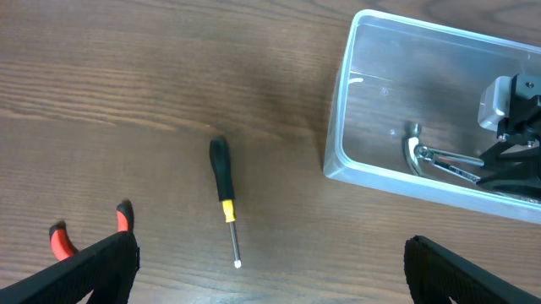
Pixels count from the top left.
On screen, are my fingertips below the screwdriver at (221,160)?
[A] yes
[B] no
A
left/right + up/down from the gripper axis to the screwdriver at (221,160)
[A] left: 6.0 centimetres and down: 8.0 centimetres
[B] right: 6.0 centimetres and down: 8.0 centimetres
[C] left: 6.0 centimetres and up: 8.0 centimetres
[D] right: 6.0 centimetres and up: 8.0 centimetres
A
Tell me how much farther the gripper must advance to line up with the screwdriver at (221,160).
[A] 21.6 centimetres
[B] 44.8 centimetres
A
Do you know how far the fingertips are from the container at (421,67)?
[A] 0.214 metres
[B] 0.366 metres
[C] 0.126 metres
B
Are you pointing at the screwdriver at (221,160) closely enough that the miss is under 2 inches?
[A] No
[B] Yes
A
